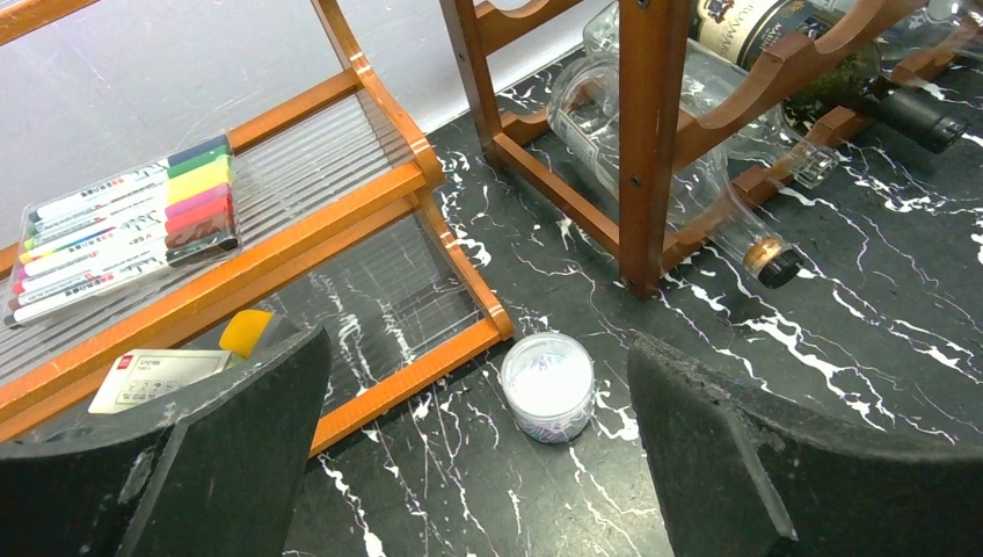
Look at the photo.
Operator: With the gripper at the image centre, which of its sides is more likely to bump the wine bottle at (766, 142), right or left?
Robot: right
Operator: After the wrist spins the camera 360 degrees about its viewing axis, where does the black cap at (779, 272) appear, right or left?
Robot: right
